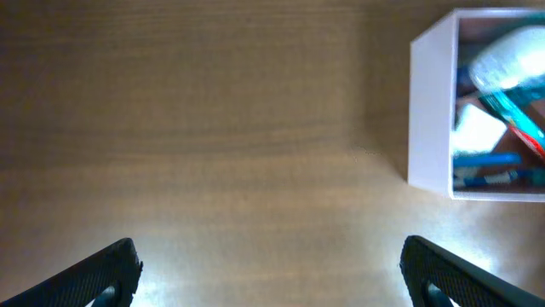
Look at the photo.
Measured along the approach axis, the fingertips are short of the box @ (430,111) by 9.4 in.
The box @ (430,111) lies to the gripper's right.
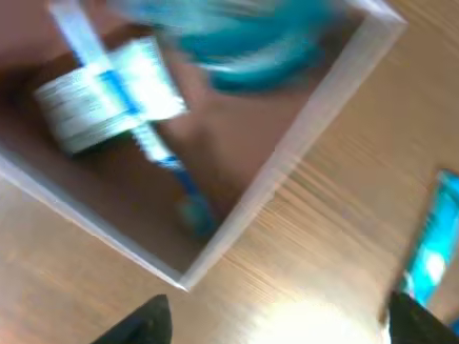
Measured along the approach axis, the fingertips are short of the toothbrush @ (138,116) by 6.9 in.
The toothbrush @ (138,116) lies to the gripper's left.
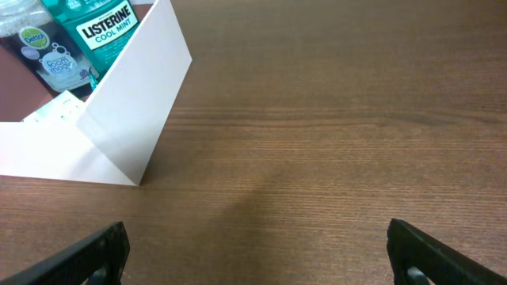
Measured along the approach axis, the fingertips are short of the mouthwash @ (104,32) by 7.9 in.
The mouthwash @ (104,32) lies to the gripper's left.
